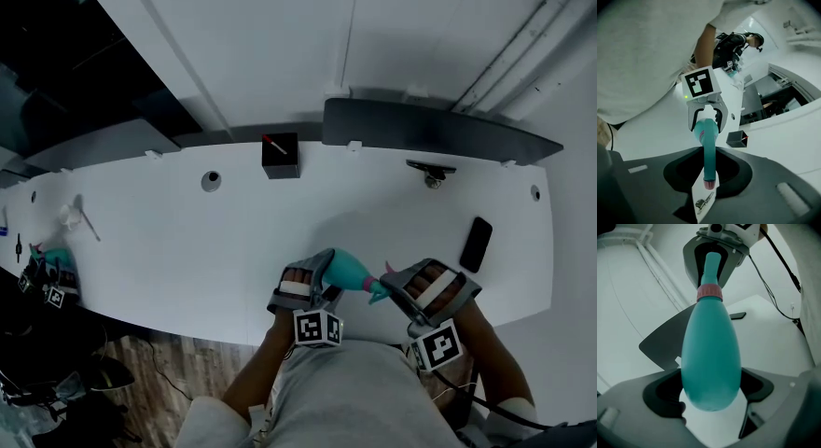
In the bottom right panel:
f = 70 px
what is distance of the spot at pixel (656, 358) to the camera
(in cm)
26.9 cm

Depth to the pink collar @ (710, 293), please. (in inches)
2.9 in

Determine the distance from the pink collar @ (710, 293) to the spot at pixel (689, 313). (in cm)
46.9 cm

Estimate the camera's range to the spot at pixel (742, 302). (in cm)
64.3 cm

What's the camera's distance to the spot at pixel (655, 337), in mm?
284 mm

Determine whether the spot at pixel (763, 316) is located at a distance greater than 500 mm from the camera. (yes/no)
No

